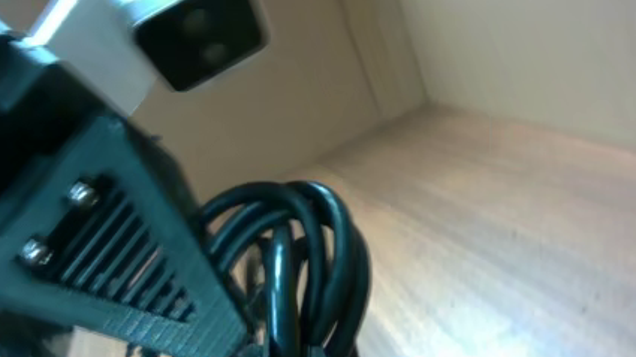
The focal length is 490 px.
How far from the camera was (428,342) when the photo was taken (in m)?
0.46

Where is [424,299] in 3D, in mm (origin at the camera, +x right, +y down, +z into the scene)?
(112, 129, 518)

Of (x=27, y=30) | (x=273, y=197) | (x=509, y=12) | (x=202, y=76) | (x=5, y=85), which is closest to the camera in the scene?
(x=5, y=85)

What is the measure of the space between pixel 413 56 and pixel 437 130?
189 mm

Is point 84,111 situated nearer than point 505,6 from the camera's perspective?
Yes

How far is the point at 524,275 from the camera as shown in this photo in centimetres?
49.5

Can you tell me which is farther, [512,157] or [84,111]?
[512,157]

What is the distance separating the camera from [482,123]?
841 mm

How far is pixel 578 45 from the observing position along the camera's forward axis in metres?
0.61

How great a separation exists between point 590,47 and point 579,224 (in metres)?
0.22

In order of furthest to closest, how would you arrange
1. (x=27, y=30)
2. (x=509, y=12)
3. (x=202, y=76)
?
1. (x=27, y=30)
2. (x=509, y=12)
3. (x=202, y=76)

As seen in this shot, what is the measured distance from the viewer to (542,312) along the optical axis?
44.5 cm

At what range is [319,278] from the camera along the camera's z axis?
0.12 meters

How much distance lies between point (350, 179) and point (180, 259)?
722 millimetres

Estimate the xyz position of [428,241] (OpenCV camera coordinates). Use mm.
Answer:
(136, 78, 606)

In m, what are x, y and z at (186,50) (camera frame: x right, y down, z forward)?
(-0.045, -0.044, 0.164)

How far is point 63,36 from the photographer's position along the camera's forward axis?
149mm

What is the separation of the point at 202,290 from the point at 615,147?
64.3cm

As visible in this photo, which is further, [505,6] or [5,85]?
[505,6]

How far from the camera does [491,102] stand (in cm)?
83.5

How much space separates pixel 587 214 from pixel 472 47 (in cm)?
37.2

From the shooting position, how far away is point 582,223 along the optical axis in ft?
1.73

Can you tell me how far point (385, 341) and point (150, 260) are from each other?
1.292 feet
